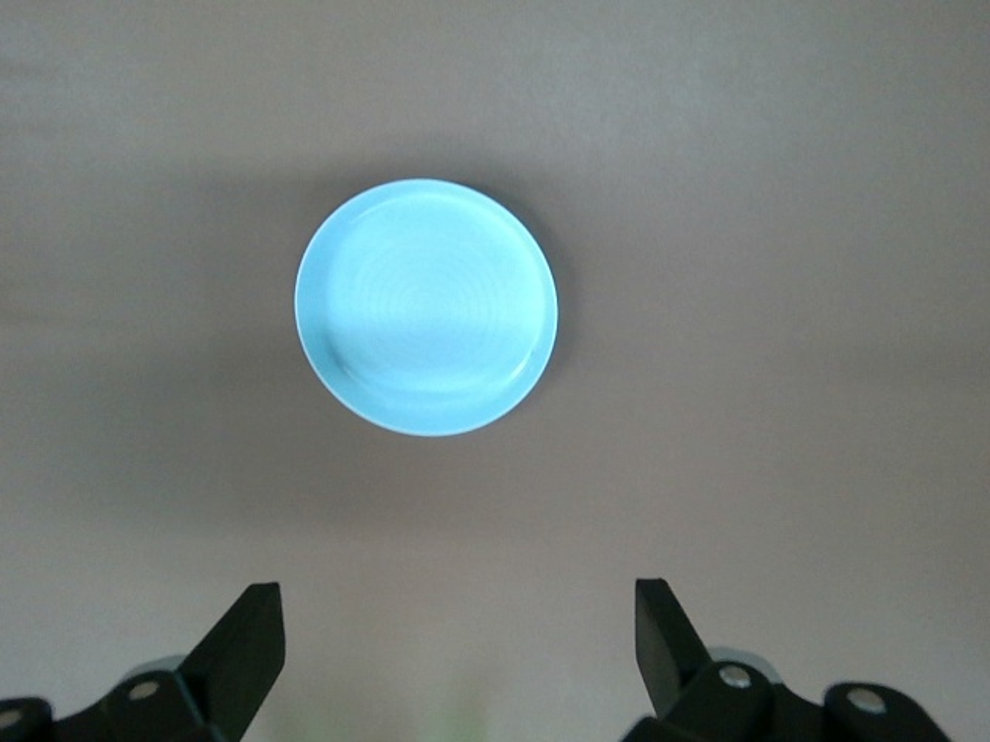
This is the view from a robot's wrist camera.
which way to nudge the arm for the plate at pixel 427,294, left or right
Left
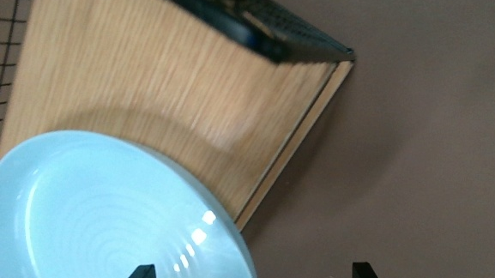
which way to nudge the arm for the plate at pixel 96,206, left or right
Left
